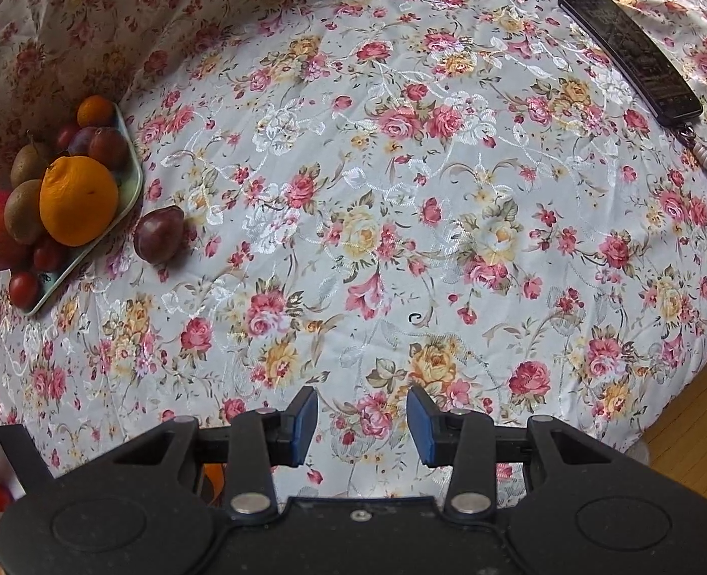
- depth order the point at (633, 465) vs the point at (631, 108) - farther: the point at (631, 108)
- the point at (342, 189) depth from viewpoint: 23 centimetres
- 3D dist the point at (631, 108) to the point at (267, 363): 34 centimetres
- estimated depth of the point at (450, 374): 21 centimetres
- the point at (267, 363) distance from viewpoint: 22 centimetres
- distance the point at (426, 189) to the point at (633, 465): 20 centimetres
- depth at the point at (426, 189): 23 centimetres
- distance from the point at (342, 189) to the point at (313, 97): 9 centimetres
